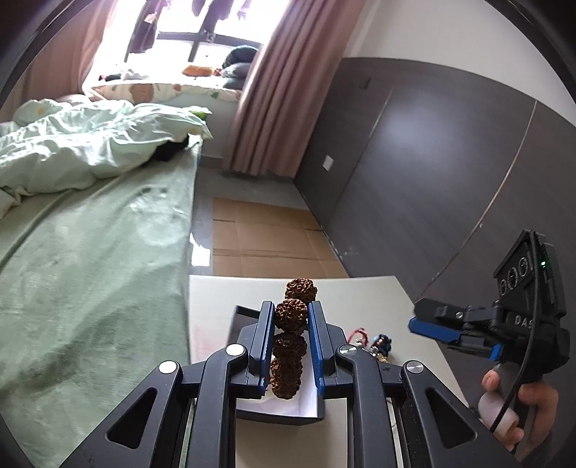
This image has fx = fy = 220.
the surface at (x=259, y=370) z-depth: 7 cm
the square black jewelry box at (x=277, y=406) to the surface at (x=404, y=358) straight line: 24 cm
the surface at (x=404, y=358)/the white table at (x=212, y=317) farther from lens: the surface at (x=404, y=358)
